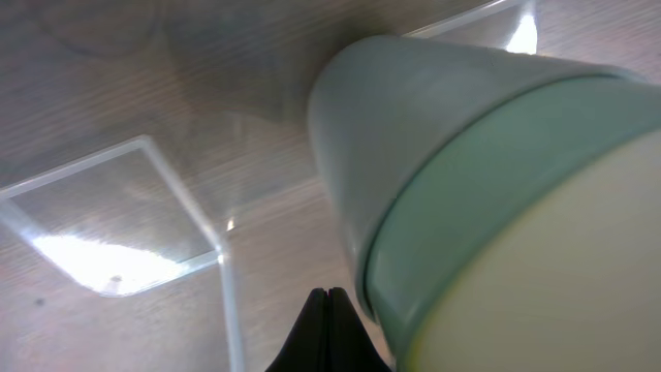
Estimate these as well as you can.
(1) Which is closer to where the photo was taken from, pixel [147, 147] or pixel [27, 337]?
(A) pixel [147, 147] (B) pixel [27, 337]
Solution: (A) pixel [147, 147]
(2) Say the depth of pixel [327, 230].
(A) 115mm (B) 193mm
Solution: (B) 193mm
(3) Depth order question: does pixel [621, 59] come after pixel [111, 106] going away from the camera?
(A) No (B) Yes
Solution: (B) Yes
(4) depth from camera for pixel [209, 78]
(A) 134mm (B) 75mm (C) 42mm
Solution: (A) 134mm
(5) What distance is pixel [562, 41] from the camera at?
(A) 161mm (B) 86mm
Solution: (A) 161mm
